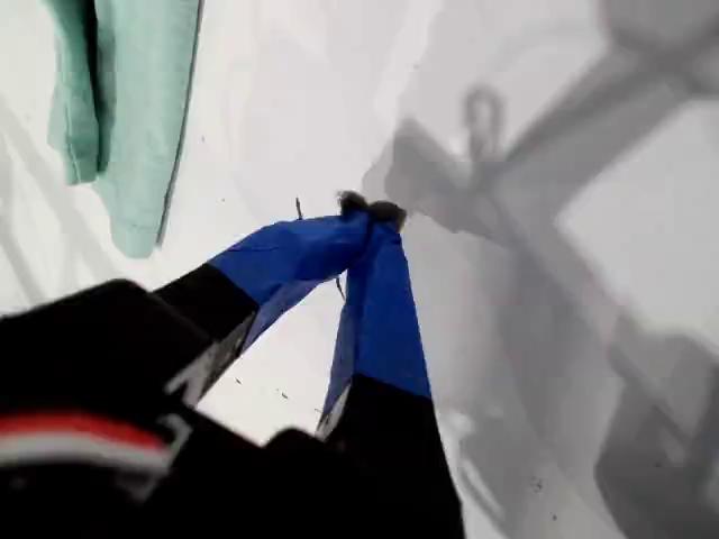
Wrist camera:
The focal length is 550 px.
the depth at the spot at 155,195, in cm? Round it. 27cm
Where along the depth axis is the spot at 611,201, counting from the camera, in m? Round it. 0.13m
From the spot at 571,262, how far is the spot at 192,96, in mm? 168mm
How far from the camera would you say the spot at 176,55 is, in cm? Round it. 22cm
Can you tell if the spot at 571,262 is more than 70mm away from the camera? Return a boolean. true
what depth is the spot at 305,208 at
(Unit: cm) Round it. 20cm
